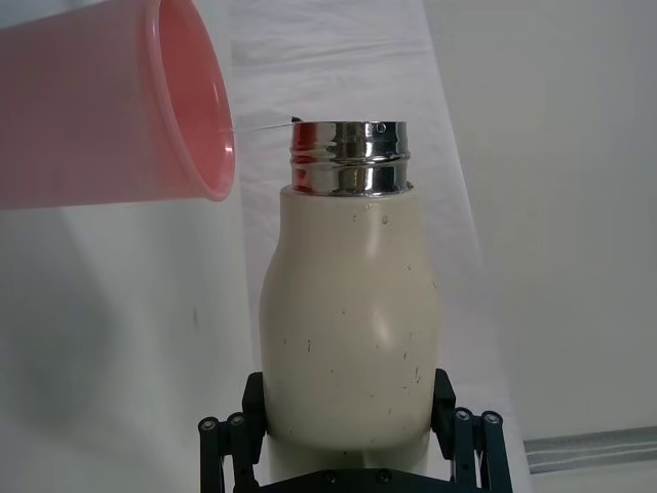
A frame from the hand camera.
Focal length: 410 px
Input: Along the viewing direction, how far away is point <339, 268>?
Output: roughly 130 mm
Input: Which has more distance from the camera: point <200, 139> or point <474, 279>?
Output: point <474, 279>
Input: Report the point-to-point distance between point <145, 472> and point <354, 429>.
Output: roughly 138 mm
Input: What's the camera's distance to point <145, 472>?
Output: roughly 210 mm
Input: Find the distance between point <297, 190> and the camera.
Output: roughly 137 mm
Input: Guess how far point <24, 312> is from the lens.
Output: roughly 149 mm
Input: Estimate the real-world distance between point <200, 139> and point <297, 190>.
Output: roughly 51 mm
